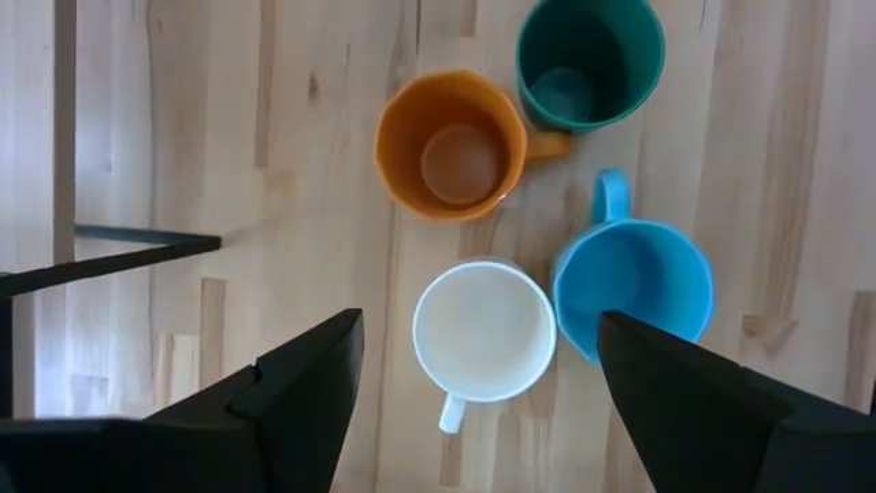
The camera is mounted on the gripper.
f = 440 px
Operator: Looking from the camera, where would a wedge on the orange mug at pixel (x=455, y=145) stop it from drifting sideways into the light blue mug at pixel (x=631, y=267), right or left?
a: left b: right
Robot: b
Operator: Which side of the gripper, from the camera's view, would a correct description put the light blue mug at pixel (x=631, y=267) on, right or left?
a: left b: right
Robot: b
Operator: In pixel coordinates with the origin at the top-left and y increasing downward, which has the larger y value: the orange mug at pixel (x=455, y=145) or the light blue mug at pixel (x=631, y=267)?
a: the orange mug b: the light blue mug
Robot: b
